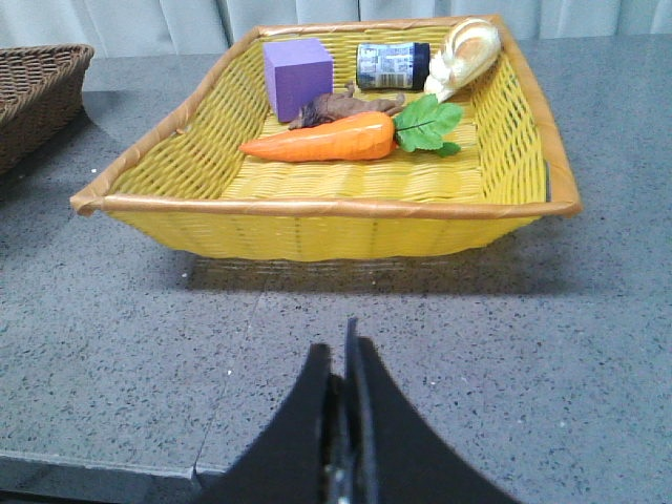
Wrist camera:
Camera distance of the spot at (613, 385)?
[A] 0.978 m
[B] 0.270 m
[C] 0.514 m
B
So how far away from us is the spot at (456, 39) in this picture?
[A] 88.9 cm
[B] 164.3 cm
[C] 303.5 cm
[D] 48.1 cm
D
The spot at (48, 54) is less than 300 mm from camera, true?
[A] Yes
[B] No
B
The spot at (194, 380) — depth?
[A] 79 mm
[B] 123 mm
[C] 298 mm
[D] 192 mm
C
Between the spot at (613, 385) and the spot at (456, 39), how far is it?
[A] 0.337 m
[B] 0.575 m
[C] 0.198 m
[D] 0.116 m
A
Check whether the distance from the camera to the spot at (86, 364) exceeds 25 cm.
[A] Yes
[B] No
A
